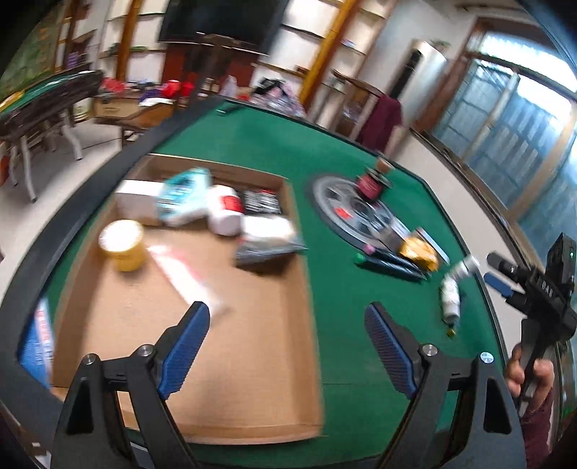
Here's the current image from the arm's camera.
(1) How far from the camera would you say pixel (355, 368) is, in cm?
Solution: 19.9 cm or so.
(2) In this picture, how far from the camera is pixel (117, 214), in cm?
Solution: Roughly 18.9 cm.
(3) depth from camera for pixel (233, 264)
Answer in cm.
Solution: Estimated at 22.8 cm.
(4) From where this photo was taken, how far away is pixel (168, 241), in cm?
Solution: 21.5 cm, roughly.
(5) Given pixel (222, 187) and pixel (299, 74), return the one closer to the camera.
Solution: Pixel (222, 187) is in front.
(6) How far away does pixel (457, 331) sit from the point where this was shot, in cm?
Solution: Pixel (457, 331) sits about 28.8 cm away.
(7) What's the length of the vector from pixel (457, 331) to pixel (233, 264), in cm?
Solution: Roughly 39.0 cm in a straight line.
